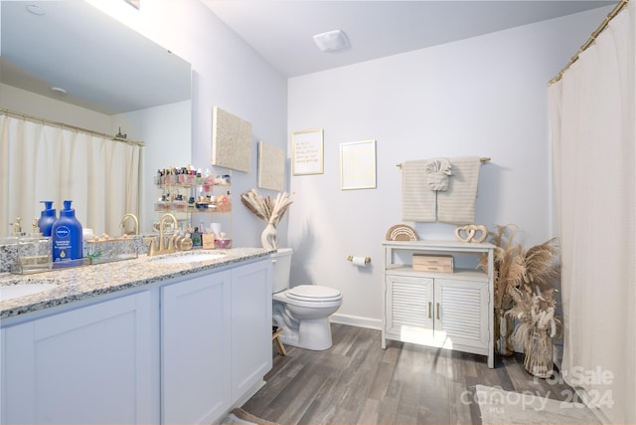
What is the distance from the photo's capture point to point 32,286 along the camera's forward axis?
1.04 metres

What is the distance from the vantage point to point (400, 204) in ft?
8.72

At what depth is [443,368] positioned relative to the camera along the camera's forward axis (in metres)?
1.98

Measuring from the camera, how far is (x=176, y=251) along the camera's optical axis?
1791 millimetres

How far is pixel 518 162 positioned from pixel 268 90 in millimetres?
2297

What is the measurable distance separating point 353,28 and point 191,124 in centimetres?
148

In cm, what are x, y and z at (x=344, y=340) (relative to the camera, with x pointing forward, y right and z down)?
(246, 23, 110)

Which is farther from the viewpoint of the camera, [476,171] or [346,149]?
[346,149]

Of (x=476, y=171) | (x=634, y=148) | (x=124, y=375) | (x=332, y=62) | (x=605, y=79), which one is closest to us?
(x=124, y=375)

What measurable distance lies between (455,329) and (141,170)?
2372 millimetres

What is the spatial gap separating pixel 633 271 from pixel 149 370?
199 centimetres

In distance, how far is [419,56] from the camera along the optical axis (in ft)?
8.58

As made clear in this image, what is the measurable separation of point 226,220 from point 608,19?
2496 millimetres

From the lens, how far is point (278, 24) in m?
2.25

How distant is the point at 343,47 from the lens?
8.31 feet

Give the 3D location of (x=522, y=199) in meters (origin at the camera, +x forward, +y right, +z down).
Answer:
(2.29, 1.63, -0.10)

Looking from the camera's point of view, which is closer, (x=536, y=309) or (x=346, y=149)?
(x=536, y=309)

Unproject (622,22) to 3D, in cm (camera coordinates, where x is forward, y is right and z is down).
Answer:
(129, 137, -85)

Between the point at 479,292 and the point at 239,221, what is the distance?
1914 millimetres

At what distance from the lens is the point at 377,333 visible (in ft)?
8.61

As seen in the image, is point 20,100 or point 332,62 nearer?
point 20,100

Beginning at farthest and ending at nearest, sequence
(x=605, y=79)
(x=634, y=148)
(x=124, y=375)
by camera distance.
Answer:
(x=605, y=79), (x=634, y=148), (x=124, y=375)

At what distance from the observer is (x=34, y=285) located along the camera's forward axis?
105cm
